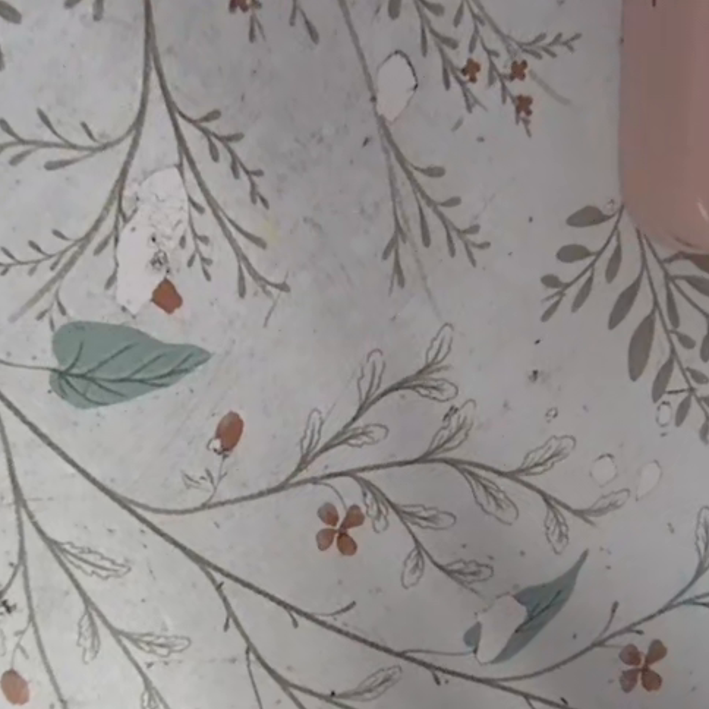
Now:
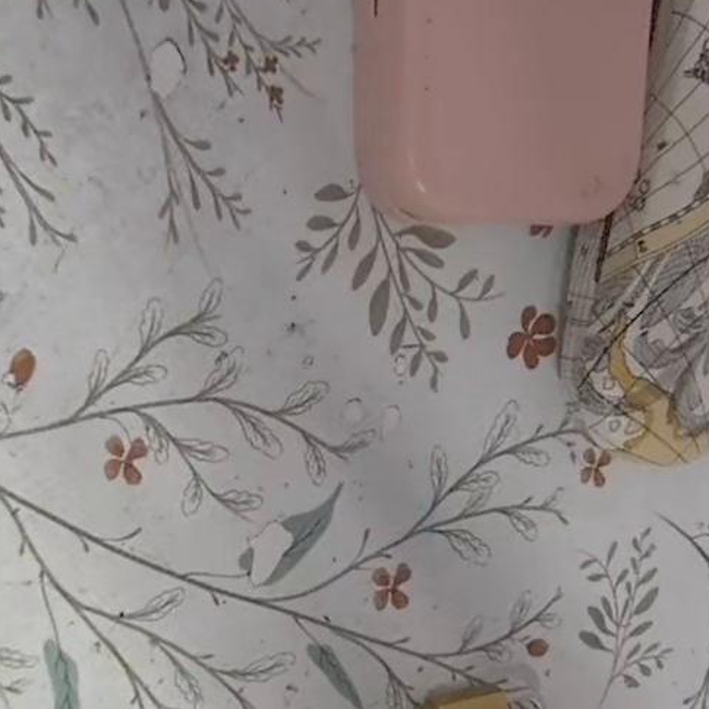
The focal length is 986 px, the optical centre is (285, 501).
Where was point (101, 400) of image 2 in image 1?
[314, 465]
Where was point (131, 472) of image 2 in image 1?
[345, 542]
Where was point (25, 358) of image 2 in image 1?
[232, 421]
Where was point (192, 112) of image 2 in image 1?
[424, 134]
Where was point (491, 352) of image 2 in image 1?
out of view
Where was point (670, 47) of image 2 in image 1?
out of view
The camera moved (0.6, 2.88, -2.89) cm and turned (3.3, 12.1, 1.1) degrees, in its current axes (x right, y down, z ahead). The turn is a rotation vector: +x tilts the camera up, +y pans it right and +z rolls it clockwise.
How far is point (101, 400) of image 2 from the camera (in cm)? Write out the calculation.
In image 1: (314, 465)
Lens distortion: small
With the camera's turn undone = (314, 465) rotated by (-3.3, -12.1, -1.1) degrees = (104, 523)
Parallax in y = 523 - 400 = 123 px
Pixels from centre = 523 - 501 = 22 px
Depth = (focal length * move down - pixels from centre * move ahead) / parallax = (986 * 2.88 - 22 * (-2.89)) / 123 = (2839.68 - (-63.58)) / 123 = 2903.26 / 123 = 23.6 cm
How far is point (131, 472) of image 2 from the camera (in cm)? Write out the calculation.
In image 1: (345, 542)
Lens distortion: small
With the camera's turn undone = (345, 542) rotated by (-3.3, -12.1, -1.1) degrees = (137, 601)
Parallax in y = 601 - 472 = 129 px
Pixels from centre = 601 - 501 = 100 px
Depth = (focal length * move down - pixels from centre * move ahead) / parallax = (986 * 2.88 - 100 * (-2.89)) / 129 = (2839.68 - (-289)) / 129 = 3128.68 / 129 = 24.3 cm
